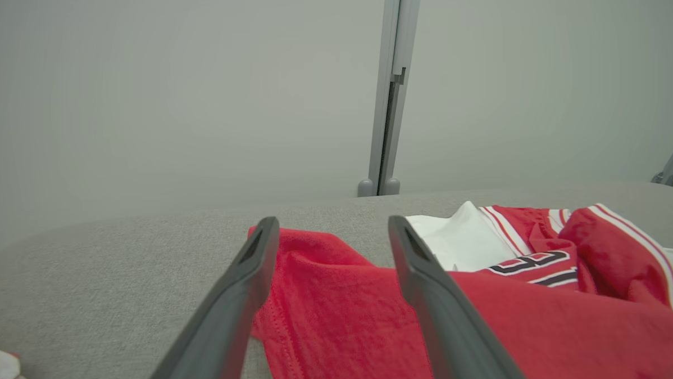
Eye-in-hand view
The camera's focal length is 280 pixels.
(1) What's the distance to the point at column 257, row 112 from the camera position in cm? Leave out the unit.
Solution: 60.0
(2) What's the camera depth reading for the point at column 589, row 372 in cm? Leave out the unit.
Solution: 13.8
(3) What distance is the point at column 180, row 298 from the camera at in cm? Leave out the unit.
Solution: 21.3
(4) Say whether the point at column 42, row 257 is located less than 20 centimetres from the camera that shot this.
Solution: No.
(5) At what distance from the camera does the point at column 447, row 80 appear in cm? Leave out the unit.
Solution: 63.7
(6) Of the point at column 246, row 95 and the point at column 619, row 87, is the latter farther from the camera?
Solution: Yes.
